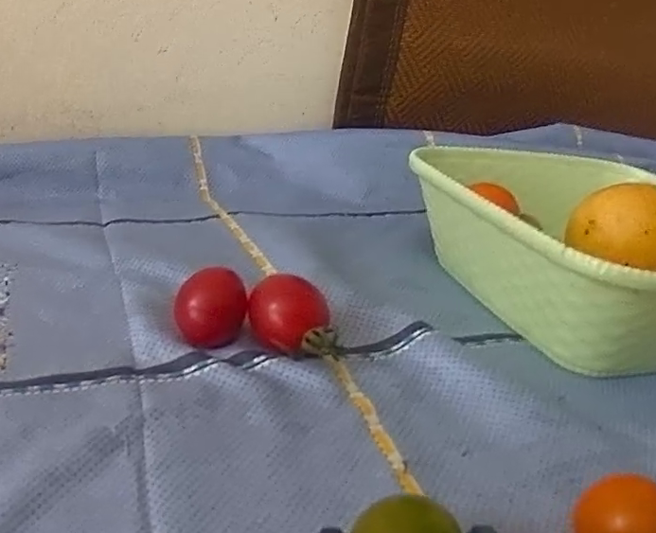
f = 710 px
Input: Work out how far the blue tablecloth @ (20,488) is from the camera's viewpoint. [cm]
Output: Around 17.7 centimetres.
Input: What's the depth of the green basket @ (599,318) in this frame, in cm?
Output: The camera is 24.4 centimetres from the green basket @ (599,318).
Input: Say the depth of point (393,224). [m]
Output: Somewhere near 0.410 metres.
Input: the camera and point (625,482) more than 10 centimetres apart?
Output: Yes.
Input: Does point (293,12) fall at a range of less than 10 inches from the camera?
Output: No.
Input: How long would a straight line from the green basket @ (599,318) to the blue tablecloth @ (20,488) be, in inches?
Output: Close to 8.0 inches.
